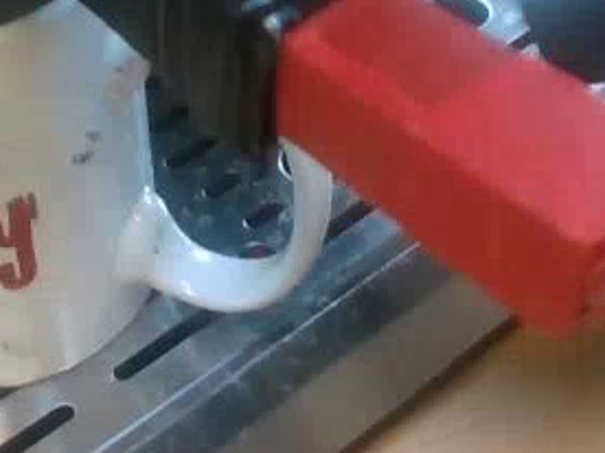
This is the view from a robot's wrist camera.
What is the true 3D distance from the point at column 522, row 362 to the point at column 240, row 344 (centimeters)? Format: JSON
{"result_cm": 10.1}
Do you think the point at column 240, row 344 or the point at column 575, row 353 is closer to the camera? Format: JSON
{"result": "point at column 240, row 344"}
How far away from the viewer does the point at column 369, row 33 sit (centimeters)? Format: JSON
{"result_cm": 15.6}
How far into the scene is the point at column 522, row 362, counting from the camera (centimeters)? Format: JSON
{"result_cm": 37.0}
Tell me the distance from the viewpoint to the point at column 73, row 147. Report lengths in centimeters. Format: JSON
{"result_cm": 25.7}
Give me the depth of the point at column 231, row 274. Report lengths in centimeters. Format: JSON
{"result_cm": 29.6}
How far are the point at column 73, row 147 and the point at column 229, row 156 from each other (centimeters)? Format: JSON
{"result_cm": 9.4}
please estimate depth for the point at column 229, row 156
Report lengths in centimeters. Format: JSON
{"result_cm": 34.7}
